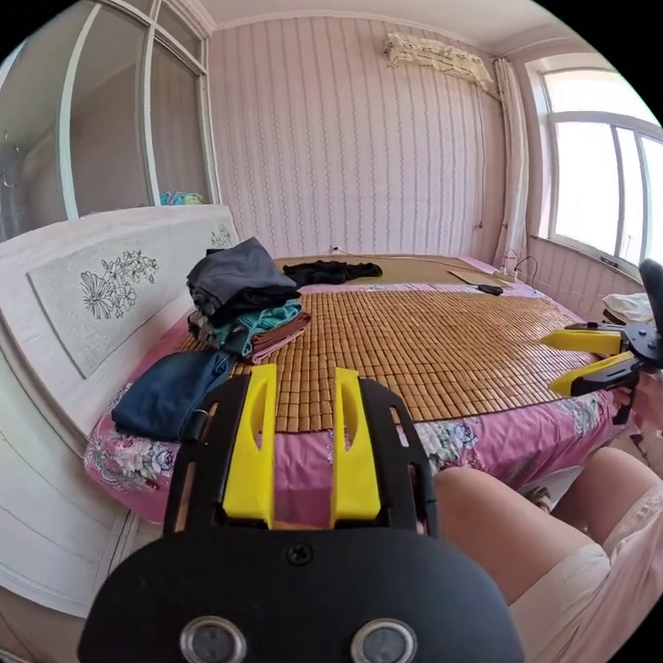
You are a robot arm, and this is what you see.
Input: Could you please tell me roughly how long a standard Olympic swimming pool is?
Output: A standard Olympic swimming pool is 50 metres long.
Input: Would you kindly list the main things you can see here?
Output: Bed, mat, clothes, headboard, window, curtain, grippers
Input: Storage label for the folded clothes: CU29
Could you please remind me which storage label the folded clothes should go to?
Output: The folded clothes should go to CU29.
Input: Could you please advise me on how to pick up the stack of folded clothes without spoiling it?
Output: Support the stack from underneath and keep it level so the folds stay neat.
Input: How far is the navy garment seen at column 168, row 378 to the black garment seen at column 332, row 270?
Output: 48.0 inches
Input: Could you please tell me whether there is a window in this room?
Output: Yes, there is a window on the right side of the room.
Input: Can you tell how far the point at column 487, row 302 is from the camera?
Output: 49.3 inches
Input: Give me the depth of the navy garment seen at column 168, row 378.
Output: 24.0 inches
